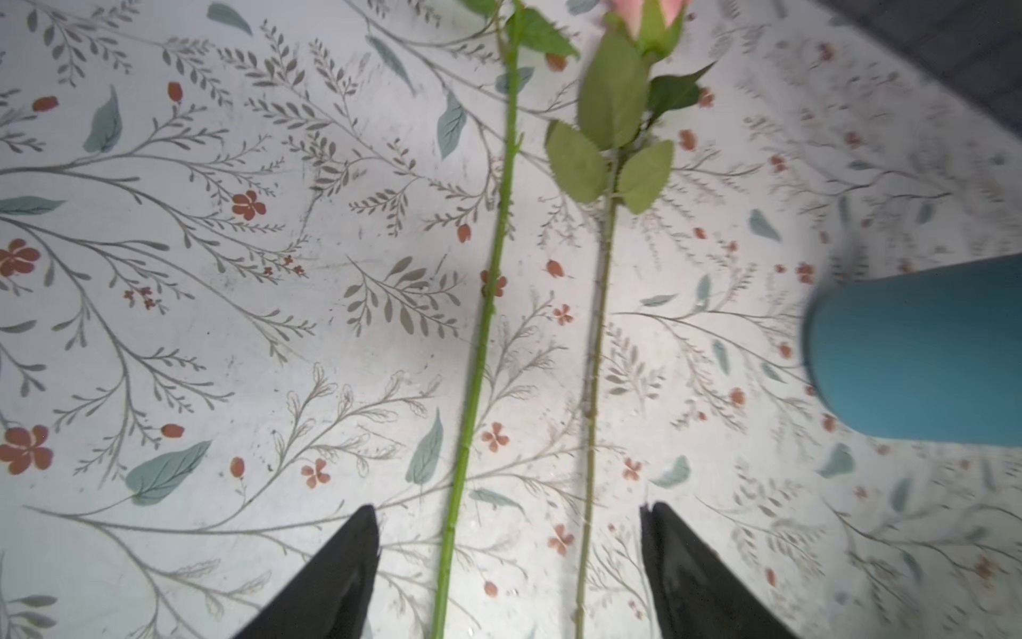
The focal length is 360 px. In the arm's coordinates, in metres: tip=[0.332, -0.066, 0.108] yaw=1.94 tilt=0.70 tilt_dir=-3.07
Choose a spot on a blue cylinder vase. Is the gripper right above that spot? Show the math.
Blue cylinder vase: at (910, 342)
Going straight down, the gripper lands at: (465, 465)
Error right in the picture ≈ 0.234 m
Error up in the picture ≈ 0.057 m
Picture right, in the arm's axes = (cos(yaw), sin(yaw)) = (cos(1.94), sin(1.94)) = (-0.361, 0.933)
Picture up, in the arm's axes = (-sin(yaw), cos(yaw)) = (-0.933, -0.361)
Move = error right × picture right + error up × picture up = 0.234 × (-0.361, 0.933) + 0.057 × (-0.933, -0.361) = (-0.138, 0.198) m
Goal = tip + move = (0.332, -0.066) + (-0.138, 0.198) = (0.194, 0.132) m
Distance to move = √((-0.138)² + 0.198²) = 0.241 m
Lined up (within 0.02 m)? 0.241 ≥ 0.02, so no
